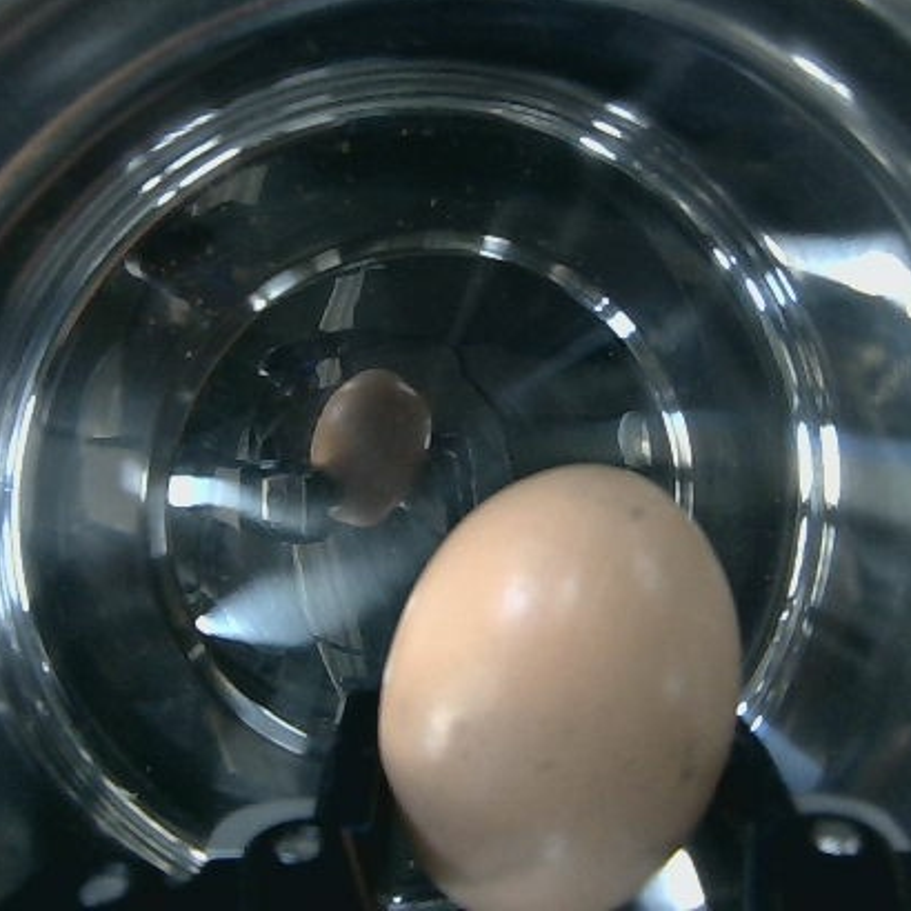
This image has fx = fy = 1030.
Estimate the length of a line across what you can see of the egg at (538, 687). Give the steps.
Physical span ~ 4.6 cm
Edge pixels: (383, 687), (738, 687)
Apparent span = 738 - 383 = 355 px
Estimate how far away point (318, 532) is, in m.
0.239
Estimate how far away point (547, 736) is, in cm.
11.8
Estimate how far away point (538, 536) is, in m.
0.128
